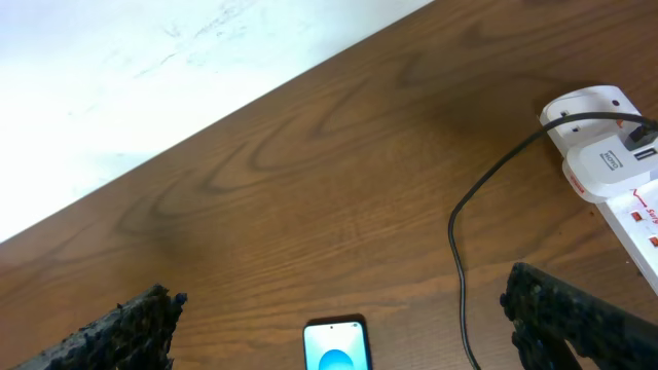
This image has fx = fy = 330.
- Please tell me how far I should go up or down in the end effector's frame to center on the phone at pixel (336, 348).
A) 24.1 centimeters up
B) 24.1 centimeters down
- B
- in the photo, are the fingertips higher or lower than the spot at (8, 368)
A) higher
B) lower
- A
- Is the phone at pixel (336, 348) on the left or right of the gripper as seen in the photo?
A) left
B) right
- B
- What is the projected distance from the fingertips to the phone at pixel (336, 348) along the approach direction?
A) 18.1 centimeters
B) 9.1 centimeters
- A
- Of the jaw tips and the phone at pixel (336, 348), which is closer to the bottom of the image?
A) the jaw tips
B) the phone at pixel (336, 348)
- B
